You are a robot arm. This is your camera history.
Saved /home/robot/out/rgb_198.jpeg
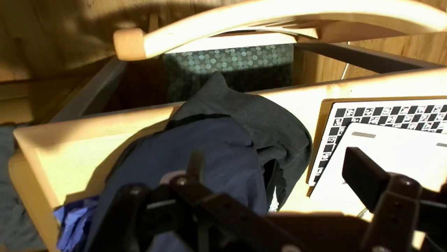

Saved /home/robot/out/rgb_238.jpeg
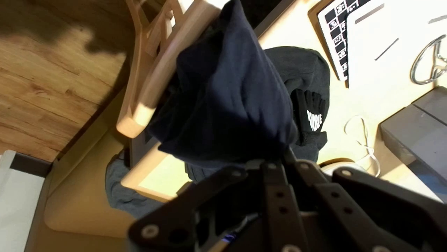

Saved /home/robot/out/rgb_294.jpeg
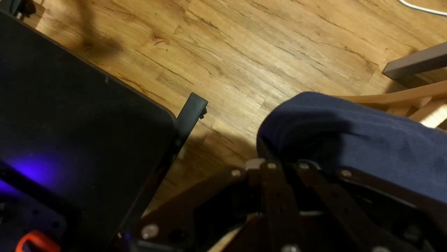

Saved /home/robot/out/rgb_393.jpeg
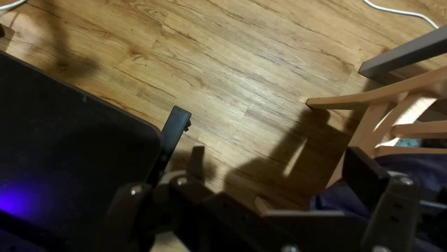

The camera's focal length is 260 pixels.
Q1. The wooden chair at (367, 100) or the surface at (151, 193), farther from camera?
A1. wooden chair at (367, 100)

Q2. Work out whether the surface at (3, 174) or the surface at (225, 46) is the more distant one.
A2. surface at (225, 46)

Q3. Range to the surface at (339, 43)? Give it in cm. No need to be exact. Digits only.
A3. 106

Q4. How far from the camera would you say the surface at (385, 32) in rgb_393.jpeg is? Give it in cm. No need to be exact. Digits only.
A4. 106

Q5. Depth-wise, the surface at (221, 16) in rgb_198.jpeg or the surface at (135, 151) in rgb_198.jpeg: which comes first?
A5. surface at (221, 16) in rgb_198.jpeg

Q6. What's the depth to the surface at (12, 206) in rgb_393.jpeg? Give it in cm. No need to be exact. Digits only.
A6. 26

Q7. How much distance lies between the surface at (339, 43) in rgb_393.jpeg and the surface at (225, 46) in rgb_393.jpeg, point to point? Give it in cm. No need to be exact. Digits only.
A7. 47

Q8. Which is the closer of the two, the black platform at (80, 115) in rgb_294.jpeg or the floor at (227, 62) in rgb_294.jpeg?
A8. black platform

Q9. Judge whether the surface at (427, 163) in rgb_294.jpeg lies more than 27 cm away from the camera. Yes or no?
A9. No

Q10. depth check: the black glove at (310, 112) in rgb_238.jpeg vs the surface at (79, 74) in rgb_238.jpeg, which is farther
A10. surface at (79, 74) in rgb_238.jpeg

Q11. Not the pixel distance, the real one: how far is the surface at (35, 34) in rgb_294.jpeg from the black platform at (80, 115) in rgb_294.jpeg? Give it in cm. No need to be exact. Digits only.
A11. 10

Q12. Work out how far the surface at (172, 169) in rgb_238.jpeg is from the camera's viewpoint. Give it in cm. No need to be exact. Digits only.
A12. 58

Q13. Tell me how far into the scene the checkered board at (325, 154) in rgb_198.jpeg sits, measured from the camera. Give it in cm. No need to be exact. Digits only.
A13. 53

